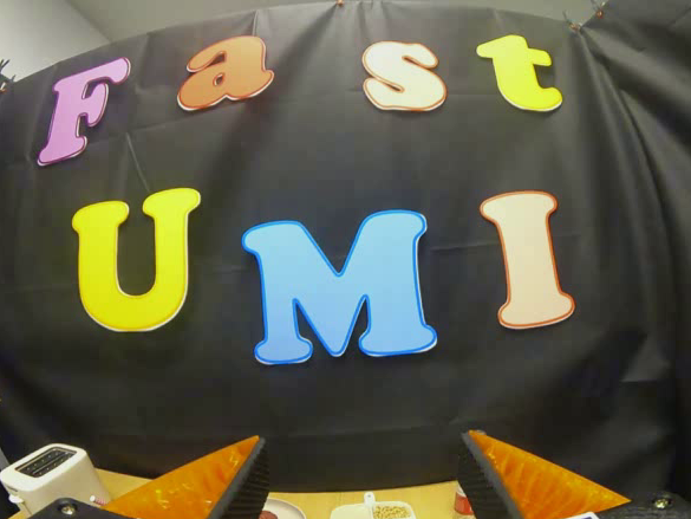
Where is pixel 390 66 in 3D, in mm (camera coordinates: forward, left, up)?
(662, -85, 437)

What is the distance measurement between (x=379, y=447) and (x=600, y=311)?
55.0 centimetres

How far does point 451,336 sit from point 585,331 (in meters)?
0.291

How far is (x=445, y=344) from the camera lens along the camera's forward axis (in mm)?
658

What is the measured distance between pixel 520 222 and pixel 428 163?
0.211 m

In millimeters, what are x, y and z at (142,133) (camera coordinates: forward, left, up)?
(680, 429, 310)

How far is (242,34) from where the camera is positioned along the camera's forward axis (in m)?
0.681

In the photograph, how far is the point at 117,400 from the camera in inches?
26.44

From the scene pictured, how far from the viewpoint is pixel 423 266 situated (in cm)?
66.1

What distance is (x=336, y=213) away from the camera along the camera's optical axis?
66.7 centimetres

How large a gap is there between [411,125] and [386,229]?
23.1cm

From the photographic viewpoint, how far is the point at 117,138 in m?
0.681

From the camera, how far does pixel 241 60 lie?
677 mm

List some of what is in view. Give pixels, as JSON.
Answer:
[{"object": "bottle", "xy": [464, 503]}, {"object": "white toaster", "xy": [51, 472]}]

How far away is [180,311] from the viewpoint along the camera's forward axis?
678 millimetres
